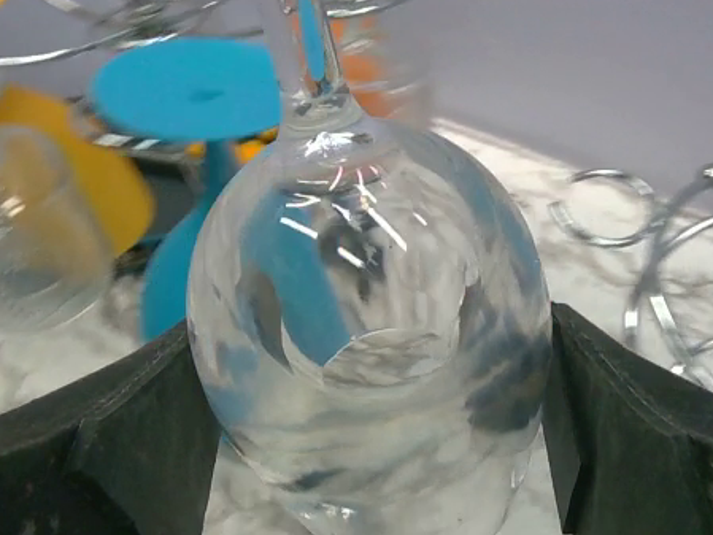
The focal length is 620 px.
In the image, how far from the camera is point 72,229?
0.961ft

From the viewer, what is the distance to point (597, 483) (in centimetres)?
10.4

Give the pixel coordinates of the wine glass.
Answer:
(367, 313)

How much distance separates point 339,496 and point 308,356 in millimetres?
34

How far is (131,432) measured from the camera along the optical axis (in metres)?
0.10

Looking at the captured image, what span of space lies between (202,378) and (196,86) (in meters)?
0.14

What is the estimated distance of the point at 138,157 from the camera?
2.212 feet

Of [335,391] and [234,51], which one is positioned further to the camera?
[234,51]

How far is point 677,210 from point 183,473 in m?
0.62

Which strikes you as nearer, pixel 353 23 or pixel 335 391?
pixel 335 391

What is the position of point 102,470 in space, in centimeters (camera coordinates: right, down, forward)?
(-3.4, 2.8, 8.9)

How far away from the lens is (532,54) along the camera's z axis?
0.63m

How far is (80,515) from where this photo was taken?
0.08 meters

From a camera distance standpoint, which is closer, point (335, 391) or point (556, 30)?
point (335, 391)

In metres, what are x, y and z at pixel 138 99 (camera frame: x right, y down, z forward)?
(-0.074, -0.058, 0.217)

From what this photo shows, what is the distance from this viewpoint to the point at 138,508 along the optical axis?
101mm

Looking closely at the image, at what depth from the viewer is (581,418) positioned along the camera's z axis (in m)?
0.11

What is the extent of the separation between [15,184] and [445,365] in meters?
0.23
